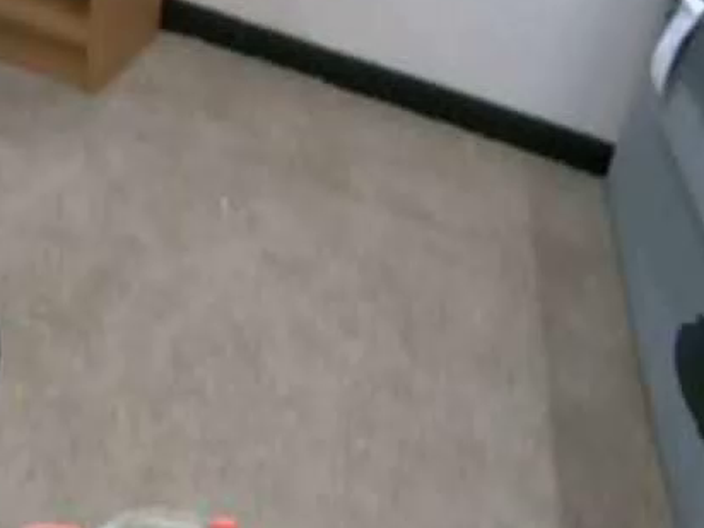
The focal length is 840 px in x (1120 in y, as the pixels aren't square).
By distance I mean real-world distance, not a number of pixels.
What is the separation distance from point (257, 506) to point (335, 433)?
0.123 m

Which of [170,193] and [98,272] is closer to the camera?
[98,272]

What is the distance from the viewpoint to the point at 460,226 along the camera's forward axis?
1.223m

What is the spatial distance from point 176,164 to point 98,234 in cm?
20.7

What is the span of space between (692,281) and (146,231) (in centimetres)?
61.4

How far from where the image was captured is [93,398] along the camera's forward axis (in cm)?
74.9

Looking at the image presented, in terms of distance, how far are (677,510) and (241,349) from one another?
1.475 feet

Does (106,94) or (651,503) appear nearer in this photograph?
(651,503)

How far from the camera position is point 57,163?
3.464 feet

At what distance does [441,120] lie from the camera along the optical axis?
4.985ft

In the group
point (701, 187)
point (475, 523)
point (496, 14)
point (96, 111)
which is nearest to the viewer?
point (475, 523)

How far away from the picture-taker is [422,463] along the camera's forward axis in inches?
31.77

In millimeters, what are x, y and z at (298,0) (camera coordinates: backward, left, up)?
(-1488, 98, 343)

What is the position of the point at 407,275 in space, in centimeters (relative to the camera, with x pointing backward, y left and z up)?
(-107.5, -6.8, -1.4)

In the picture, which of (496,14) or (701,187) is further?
(496,14)

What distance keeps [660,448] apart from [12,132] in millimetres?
849

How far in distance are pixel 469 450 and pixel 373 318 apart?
19.1cm

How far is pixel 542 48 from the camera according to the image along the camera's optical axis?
1467mm

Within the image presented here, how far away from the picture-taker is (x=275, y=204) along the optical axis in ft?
3.714

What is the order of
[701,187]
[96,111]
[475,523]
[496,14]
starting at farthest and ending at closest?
[496,14], [96,111], [701,187], [475,523]

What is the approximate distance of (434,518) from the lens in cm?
75.4

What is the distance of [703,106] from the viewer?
0.979 meters

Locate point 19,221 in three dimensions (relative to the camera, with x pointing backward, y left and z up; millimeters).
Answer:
(-939, 386, 37)
